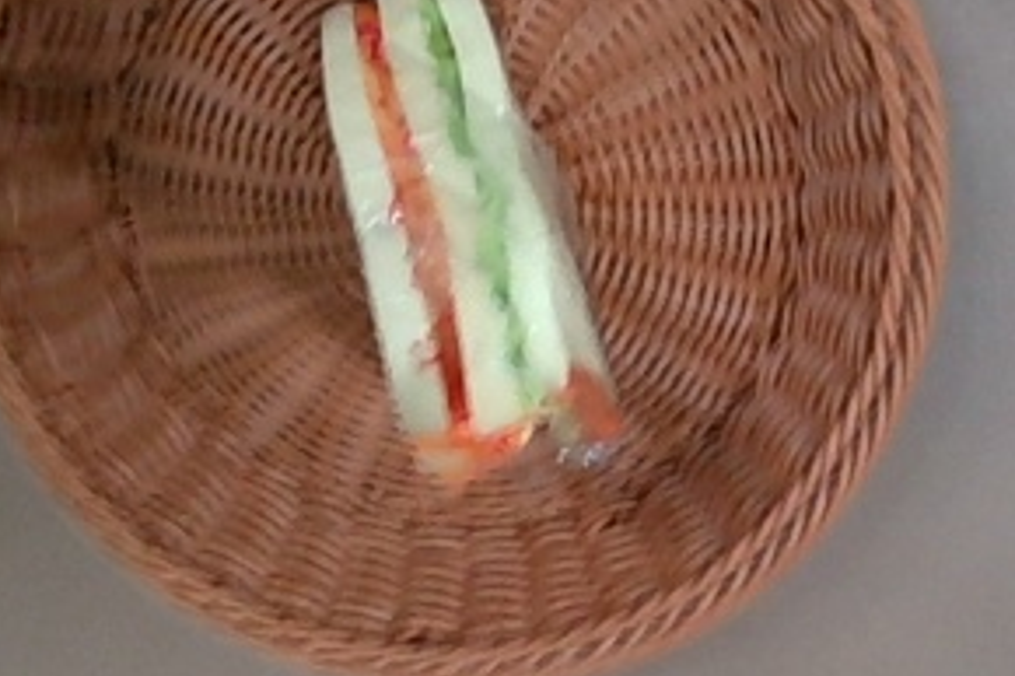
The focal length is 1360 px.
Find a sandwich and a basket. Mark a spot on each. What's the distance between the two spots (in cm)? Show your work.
Sandwich: at (463, 229), depth ≈ 34.6 cm
Basket: at (138, 159), depth ≈ 43.3 cm
Offset in the image plane ≈ 11.7 cm
Depth offset = 43.3 − 34.6 = 8.7 cm
Straight-line distance = √(offset in the image plane² + depth offset²) = √(11.7² + 8.7²) = 14.6 cm
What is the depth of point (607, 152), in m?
0.418
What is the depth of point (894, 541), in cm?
46.4
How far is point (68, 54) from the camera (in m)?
0.407
